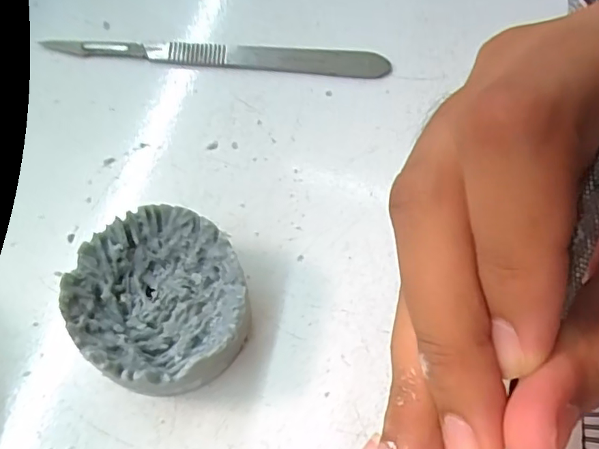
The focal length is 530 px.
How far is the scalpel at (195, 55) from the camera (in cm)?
21.8
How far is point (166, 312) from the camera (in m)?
0.146
